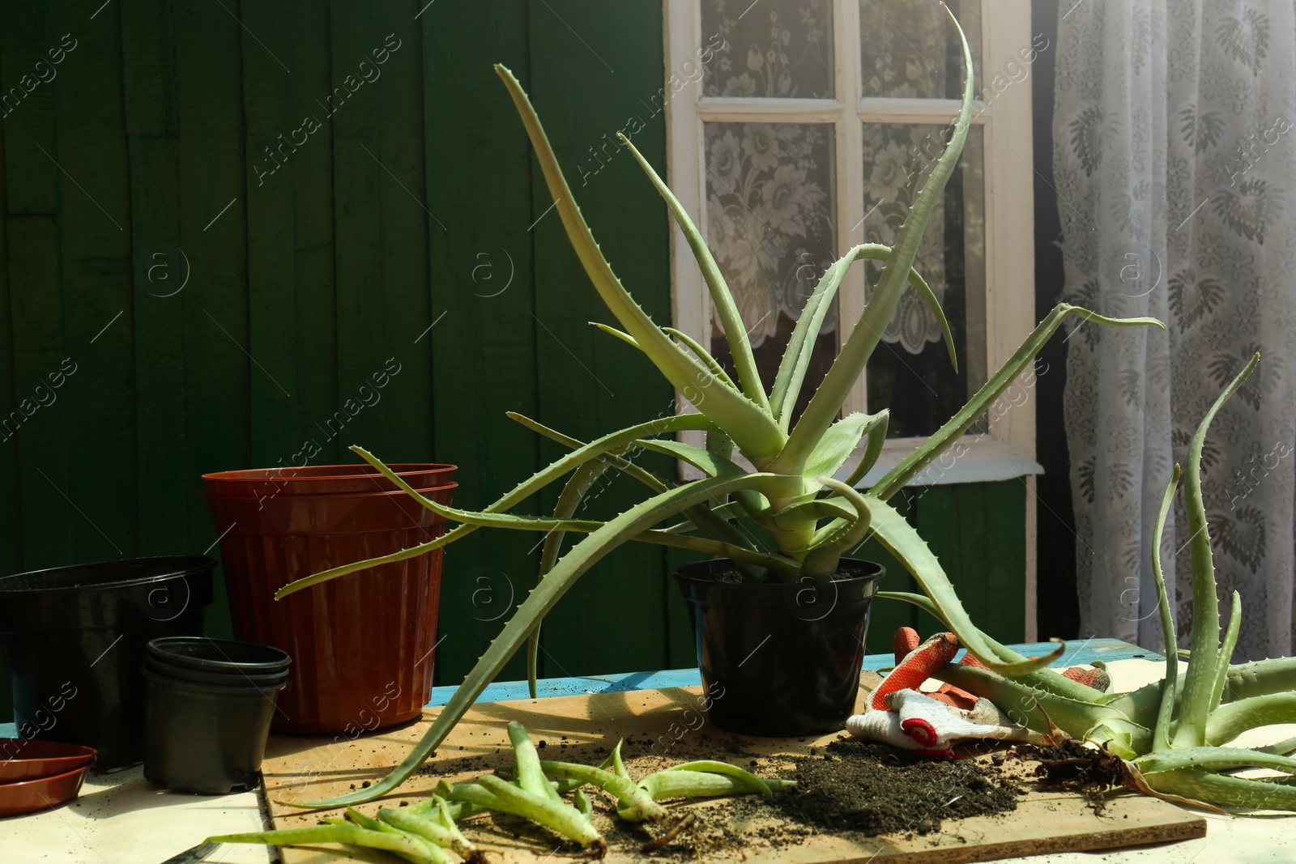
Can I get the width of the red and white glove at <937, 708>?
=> About 9.2 cm across.
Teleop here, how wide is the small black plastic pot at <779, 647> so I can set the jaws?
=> That'd be about 13.0 cm.
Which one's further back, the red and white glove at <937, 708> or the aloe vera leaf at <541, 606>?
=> The red and white glove, by depth.
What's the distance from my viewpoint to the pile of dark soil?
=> The depth is 90.5 cm.
